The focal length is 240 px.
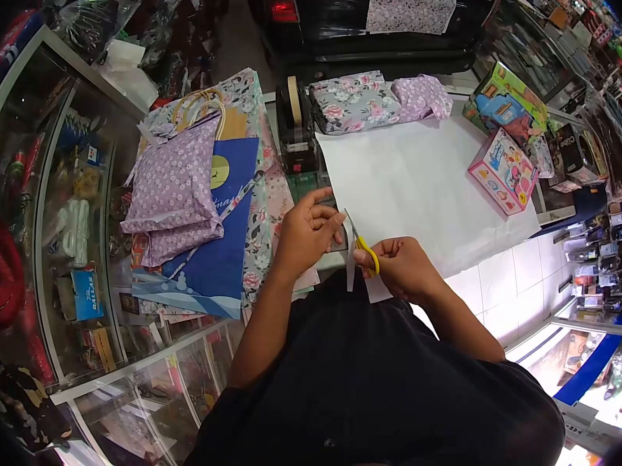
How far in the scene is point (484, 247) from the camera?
1.249 feet

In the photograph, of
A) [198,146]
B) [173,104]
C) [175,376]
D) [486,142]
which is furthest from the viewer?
[175,376]

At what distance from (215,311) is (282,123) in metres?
0.34

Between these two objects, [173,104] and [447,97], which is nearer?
[447,97]

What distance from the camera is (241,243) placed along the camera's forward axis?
388mm

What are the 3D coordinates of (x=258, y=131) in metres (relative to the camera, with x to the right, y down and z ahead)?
(-0.100, -0.195, 0.421)

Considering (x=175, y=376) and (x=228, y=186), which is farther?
(x=175, y=376)

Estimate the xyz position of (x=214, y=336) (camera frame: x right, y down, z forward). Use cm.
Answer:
(-47.0, 50.5, 102.0)

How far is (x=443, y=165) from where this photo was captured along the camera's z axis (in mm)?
406

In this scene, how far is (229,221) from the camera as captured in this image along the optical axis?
15.72 inches

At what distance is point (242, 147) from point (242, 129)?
41 mm

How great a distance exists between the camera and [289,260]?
337 millimetres

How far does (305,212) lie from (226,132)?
24.9 cm

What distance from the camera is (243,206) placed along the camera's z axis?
402mm

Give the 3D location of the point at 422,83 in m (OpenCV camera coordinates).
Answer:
(0.229, -0.308, 0.383)

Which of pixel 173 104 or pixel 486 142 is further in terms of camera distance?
pixel 173 104

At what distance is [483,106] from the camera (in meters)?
0.35

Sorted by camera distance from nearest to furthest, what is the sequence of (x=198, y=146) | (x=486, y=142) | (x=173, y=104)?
(x=198, y=146), (x=486, y=142), (x=173, y=104)

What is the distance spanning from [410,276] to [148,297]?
47.7 cm

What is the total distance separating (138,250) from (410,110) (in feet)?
2.00

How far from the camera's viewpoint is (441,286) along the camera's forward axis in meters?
0.29

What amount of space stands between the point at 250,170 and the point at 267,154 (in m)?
0.04

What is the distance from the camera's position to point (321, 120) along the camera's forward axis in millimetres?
401
